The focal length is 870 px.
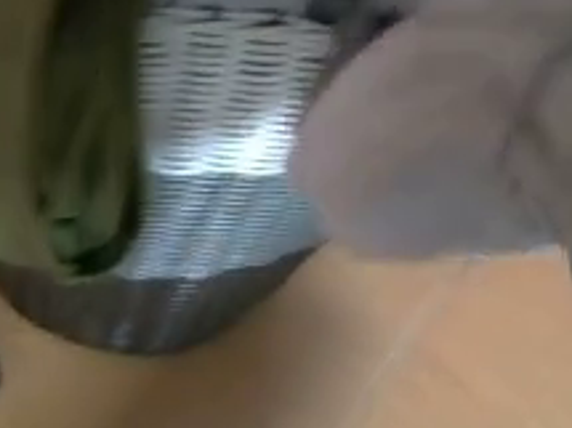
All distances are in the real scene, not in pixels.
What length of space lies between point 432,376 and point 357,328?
3.55 inches

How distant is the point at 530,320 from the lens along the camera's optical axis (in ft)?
3.271

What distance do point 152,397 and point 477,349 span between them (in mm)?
355

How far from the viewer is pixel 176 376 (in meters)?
0.841

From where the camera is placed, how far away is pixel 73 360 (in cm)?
82.4

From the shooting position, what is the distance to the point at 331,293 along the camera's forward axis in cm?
95.4

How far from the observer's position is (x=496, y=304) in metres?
1.002

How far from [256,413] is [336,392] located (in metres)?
0.089

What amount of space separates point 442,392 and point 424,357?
4.0cm

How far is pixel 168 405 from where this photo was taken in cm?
82.8

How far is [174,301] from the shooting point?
74.3cm

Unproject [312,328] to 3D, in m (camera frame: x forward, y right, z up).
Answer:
(0.922, 0.025, -0.117)

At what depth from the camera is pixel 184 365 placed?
0.848 m

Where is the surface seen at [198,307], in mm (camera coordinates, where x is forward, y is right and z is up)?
(763, -79, -80)

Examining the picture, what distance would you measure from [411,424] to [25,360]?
0.385 m

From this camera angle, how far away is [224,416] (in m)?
0.843

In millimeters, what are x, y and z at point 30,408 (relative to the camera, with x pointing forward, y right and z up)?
(785, -233, -176)
